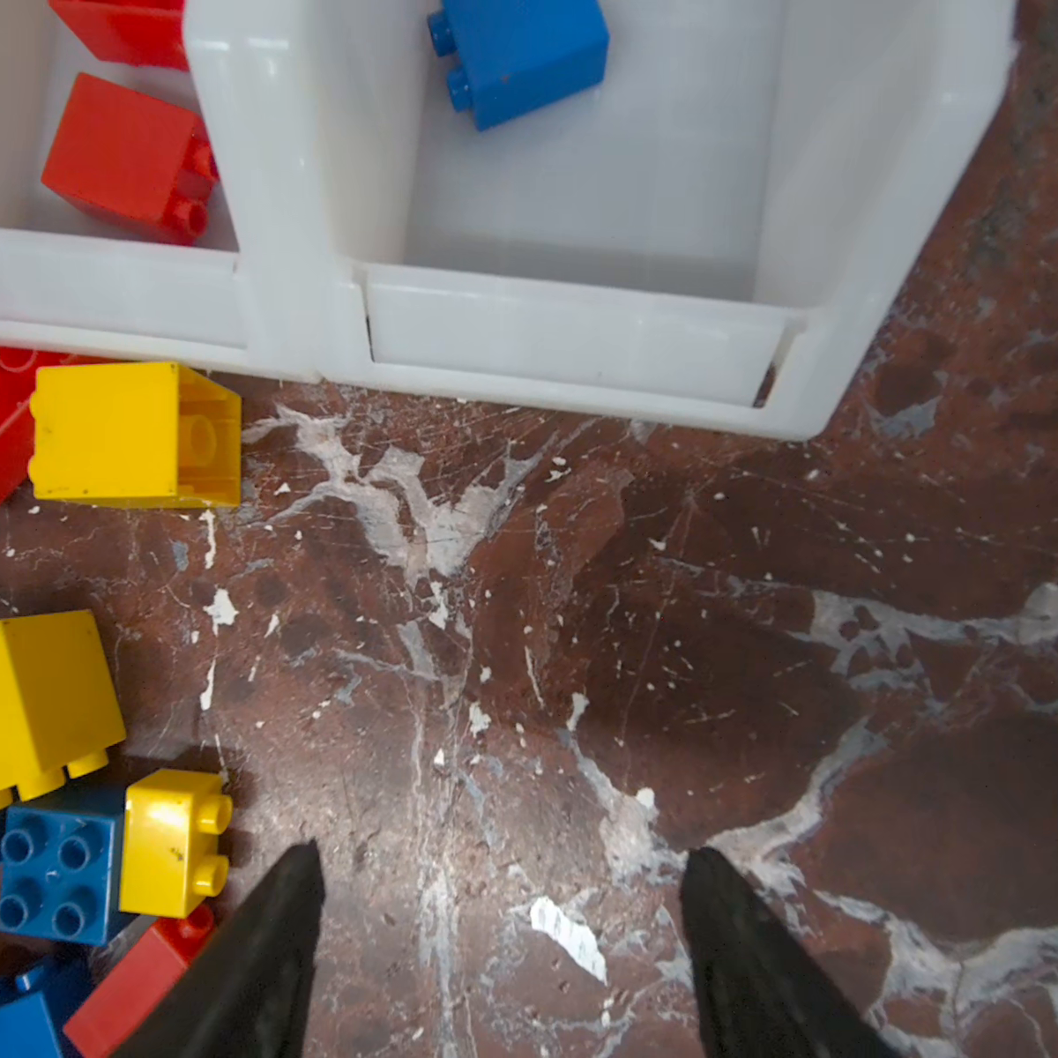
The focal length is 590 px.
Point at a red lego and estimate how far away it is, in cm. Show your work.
Position in the image: (130, 163)
Edge pixels: (115, 223), (159, 101)
Size in the image = sqrt((159 - 115)^2 + (223 - 101)^2) = 130 px
Physical size: about 3.4 cm
Distance from the camera = focal length * physical size / size in the image = 590 * 3.4 / 130 = 15.4 cm
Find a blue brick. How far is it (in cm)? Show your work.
Position in the image: (60, 846)
Edge pixels: (2, 858), (118, 867)
Size in the image = sqrt((118 - 2)^2 + (867 - 858)^2) = 116 px
Physical size: about 3.0 cm
Distance from the camera = focal length * physical size / size in the image = 590 * 3.0 / 116 = 15.3 cm
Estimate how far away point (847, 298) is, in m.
0.116
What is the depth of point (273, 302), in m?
0.133
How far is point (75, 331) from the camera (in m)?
0.149
